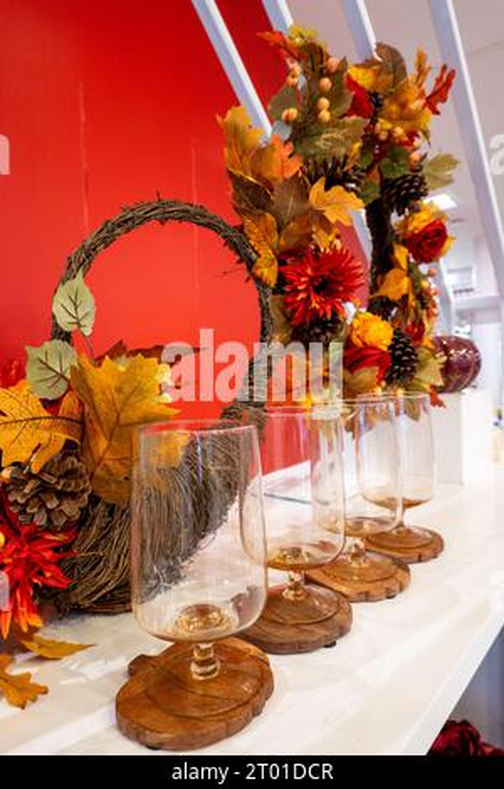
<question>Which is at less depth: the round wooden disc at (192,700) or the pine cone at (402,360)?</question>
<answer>The round wooden disc</answer>
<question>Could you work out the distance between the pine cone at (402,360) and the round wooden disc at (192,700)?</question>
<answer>53.3 cm</answer>
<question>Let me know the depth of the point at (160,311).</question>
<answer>106.0 cm</answer>
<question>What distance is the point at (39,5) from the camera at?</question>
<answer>87.3 cm</answer>
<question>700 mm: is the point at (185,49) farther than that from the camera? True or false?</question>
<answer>True</answer>
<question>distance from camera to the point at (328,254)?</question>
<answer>80.5 cm</answer>
